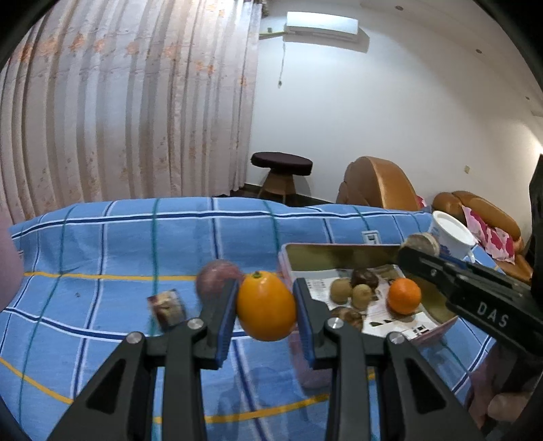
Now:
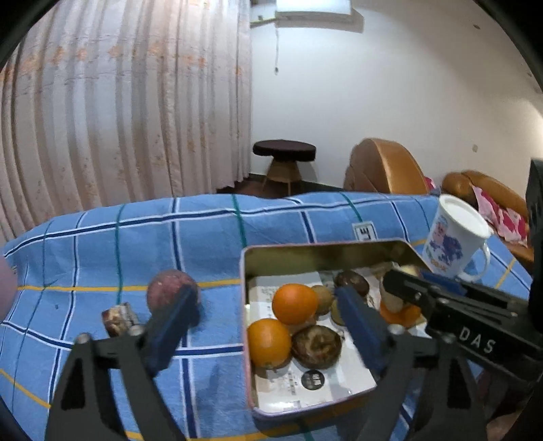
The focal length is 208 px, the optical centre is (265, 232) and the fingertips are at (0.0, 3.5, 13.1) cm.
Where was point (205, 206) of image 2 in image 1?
[242, 207]
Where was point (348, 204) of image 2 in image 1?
[358, 215]
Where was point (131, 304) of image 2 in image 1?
[178, 291]
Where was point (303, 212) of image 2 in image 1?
[324, 219]
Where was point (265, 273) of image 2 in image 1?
[297, 268]
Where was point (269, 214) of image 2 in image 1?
[298, 218]
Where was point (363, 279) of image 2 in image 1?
[374, 275]
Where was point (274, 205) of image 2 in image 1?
[301, 212]
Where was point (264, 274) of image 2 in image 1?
[296, 269]
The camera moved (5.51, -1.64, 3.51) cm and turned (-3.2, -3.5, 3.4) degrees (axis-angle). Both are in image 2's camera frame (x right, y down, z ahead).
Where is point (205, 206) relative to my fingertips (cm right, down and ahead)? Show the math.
In image 1: (242, 207)
Lens distortion: small
Corrected for the turn = (242, 207) rotated by (3.2, 3.5, -3.4) degrees = (253, 196)
Disparity in x = 253 - 205 = 48 px
Pixels from centre = 253 - 265 = -12 px
Depth = (focal length * move right - pixels from centre * move ahead) / disparity = (208 * 5.51 - (-12) * 3.51) / 48 = (1146.08 - (-42.12)) / 48 = 1188.2 / 48 = 24.8 cm
Right of the camera ≈ -7.4 cm
Down from the camera ≈ -3.2 cm
Offset = (right, down, depth) - fingertips = (-7.4, -3.2, 24.8) - (0.0, 3.5, 13.1) = (-7.4, -6.7, 11.7) cm
Between the fingers? no
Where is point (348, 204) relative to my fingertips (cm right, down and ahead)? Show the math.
In image 1: (358, 215)
Lens distortion: too large to triangulate
Depth ≈ 26.7 cm
Right of the camera ≈ 11.4 cm
Down from the camera ≈ -3.8 cm
Offset = (right, down, depth) - fingertips = (11.4, -3.8, 26.7) - (0.0, 3.5, 13.1) = (11.4, -7.3, 13.6) cm
Between the fingers? no
